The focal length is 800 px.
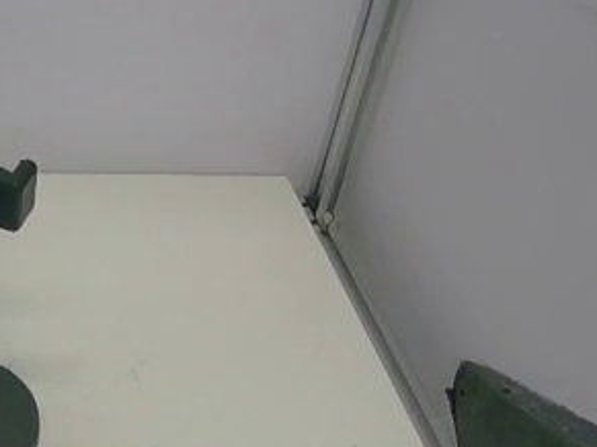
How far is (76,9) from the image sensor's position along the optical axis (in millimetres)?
644

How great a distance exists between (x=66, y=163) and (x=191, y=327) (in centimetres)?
22.7

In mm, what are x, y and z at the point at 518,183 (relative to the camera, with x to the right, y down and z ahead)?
(147, -26, 559)

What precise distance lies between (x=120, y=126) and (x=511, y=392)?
642 mm

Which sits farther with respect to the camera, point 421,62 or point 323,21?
point 323,21

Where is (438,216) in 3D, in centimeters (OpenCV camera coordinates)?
(10.9, -0.5, 64.8)

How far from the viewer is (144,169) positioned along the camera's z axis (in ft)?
2.50

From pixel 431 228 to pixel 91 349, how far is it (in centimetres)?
28.5

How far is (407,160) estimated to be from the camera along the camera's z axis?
0.69 meters

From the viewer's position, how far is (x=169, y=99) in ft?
2.37

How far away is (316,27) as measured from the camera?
0.72 m

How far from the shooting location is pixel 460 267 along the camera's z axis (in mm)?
622

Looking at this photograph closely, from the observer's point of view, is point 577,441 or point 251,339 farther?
point 251,339

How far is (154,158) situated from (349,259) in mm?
211

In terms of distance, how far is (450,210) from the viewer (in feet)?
2.08

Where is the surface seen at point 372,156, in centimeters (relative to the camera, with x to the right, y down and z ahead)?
(6.6, -5.9, 74.6)

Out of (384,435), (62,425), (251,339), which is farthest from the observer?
(251,339)

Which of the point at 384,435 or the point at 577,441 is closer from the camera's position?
the point at 577,441

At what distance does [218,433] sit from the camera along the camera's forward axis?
532 millimetres

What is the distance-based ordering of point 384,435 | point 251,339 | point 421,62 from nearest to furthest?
point 384,435 < point 251,339 < point 421,62

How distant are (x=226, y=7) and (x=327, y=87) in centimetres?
13.0

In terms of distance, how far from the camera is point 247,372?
586 millimetres

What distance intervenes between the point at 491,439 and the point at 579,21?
0.43 metres
